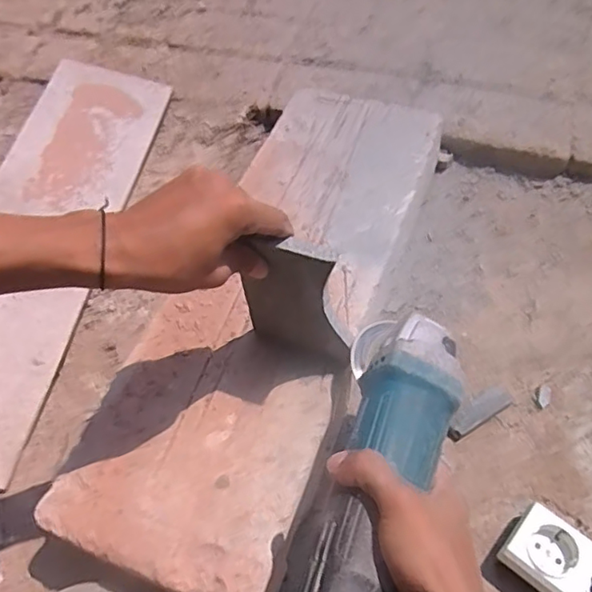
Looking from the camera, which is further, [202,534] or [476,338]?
[476,338]

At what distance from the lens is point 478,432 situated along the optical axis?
1.930 feet

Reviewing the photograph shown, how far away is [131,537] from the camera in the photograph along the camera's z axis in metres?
0.448

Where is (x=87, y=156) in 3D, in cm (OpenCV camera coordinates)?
(-28.7, -19.2, 78.3)

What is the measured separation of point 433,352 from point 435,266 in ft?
1.036

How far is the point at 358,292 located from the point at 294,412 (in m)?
0.141

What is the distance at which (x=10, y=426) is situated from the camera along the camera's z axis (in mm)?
601

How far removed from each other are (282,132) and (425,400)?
44.3 cm

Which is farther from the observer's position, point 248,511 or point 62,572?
point 62,572

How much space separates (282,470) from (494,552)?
0.213 meters

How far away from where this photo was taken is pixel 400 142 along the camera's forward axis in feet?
2.246

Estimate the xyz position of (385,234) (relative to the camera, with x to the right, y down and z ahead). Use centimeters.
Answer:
(9.6, -6.6, 61.0)

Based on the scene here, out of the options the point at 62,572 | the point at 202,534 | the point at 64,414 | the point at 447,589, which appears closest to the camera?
the point at 447,589

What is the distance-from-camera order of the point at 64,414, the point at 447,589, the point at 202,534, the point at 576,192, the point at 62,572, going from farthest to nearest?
the point at 576,192
the point at 64,414
the point at 62,572
the point at 202,534
the point at 447,589

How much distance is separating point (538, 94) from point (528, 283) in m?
0.316

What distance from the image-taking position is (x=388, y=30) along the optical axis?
0.927 meters

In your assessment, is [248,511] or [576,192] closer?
[248,511]

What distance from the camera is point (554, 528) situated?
498 millimetres

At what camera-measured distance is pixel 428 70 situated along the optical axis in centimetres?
85.8

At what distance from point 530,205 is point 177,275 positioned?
570 millimetres

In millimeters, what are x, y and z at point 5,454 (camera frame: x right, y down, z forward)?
(-301, 164, 589)

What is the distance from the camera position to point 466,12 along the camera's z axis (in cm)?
93.8

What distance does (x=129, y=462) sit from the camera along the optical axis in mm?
484
